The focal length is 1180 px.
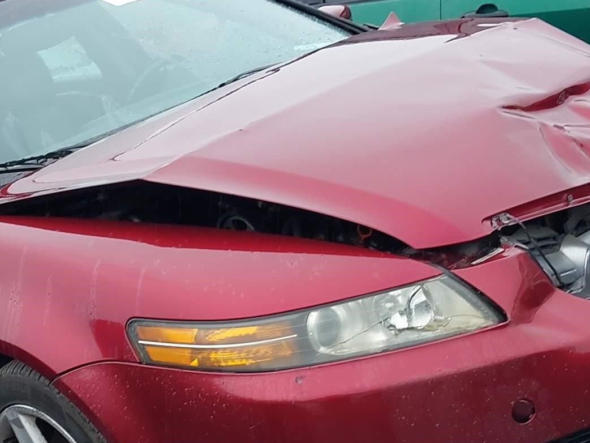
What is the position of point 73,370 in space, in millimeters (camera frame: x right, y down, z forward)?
(-475, 318, 2495)

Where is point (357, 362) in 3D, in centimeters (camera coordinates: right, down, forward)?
(12, 27, 225)

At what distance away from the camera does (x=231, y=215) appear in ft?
8.48

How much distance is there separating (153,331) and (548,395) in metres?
0.78

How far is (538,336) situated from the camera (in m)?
2.31

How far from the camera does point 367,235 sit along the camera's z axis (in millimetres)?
2418

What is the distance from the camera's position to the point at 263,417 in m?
2.26

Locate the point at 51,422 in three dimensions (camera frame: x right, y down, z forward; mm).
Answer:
(-557, 458, 2645)

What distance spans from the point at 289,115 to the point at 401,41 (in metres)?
0.80

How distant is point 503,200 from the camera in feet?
7.94

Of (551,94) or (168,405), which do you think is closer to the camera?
(168,405)

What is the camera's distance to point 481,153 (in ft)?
8.26

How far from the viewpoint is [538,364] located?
2.29m

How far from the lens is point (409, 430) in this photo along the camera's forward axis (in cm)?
224

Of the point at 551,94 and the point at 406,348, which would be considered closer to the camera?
the point at 406,348

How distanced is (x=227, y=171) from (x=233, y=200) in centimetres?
7

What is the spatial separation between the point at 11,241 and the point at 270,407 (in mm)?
839

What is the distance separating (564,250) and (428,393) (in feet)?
1.65

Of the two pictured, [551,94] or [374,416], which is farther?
[551,94]

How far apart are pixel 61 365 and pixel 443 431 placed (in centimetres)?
84

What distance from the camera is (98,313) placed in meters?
2.47
